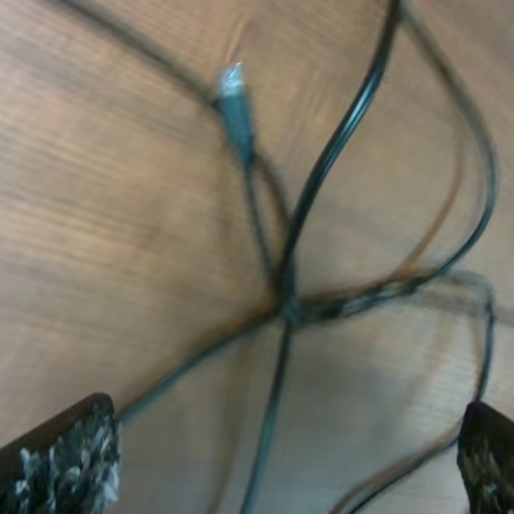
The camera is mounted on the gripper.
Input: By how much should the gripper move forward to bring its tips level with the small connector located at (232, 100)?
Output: 9 cm
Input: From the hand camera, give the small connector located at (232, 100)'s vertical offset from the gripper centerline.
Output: 5 cm up
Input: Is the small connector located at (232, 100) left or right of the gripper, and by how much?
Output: 2 cm to the left
